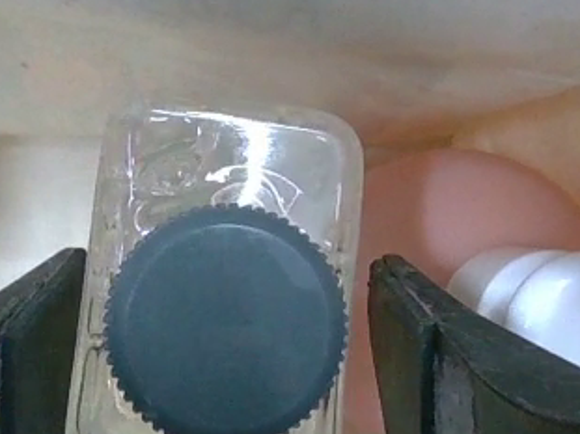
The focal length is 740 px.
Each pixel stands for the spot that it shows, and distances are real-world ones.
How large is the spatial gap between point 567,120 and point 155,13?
97mm

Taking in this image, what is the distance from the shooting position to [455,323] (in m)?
0.104

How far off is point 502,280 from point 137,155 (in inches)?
2.56

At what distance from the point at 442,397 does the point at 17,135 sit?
0.707 ft

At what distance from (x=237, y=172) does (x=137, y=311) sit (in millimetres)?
34

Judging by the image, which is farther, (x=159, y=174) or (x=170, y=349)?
(x=159, y=174)

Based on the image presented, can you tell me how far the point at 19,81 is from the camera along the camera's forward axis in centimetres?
21.5

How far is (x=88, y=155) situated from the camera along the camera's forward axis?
277 mm

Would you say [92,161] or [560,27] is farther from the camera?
[92,161]

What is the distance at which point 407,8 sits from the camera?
127mm

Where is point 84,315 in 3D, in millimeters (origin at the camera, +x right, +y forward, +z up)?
(-36, 129, -17)

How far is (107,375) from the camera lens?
113 mm

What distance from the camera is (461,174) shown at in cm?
16.8

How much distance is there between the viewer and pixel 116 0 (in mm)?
130

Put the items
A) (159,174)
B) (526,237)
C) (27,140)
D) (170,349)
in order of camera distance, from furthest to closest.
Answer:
(27,140)
(526,237)
(159,174)
(170,349)

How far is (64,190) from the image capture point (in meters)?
0.276

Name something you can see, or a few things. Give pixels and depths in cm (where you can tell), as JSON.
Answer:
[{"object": "white cap", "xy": [575, 304], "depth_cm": 12.0}, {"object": "clear bottle", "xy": [220, 323]}]

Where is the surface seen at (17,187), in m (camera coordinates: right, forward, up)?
(-0.103, 0.274, 0.011)
